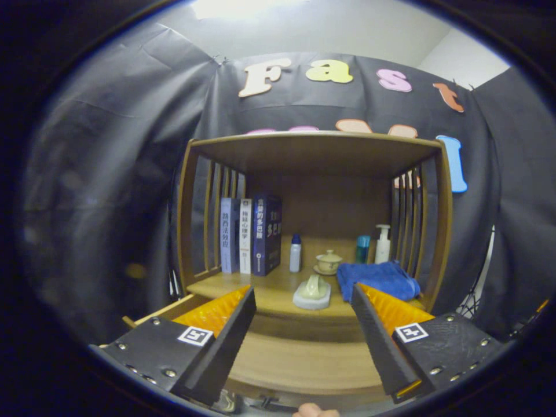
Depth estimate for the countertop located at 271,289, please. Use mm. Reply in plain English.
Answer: 452 mm, roughly.
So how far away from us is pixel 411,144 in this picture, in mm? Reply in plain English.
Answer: It's 305 mm away.
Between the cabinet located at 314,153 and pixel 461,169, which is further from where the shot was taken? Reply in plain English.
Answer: That would be pixel 461,169.
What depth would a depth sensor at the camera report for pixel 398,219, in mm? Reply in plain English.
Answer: 522 mm or so.
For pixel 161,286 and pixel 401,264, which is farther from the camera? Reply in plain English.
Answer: My answer is pixel 161,286.
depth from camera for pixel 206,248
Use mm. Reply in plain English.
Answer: 497 mm from the camera.
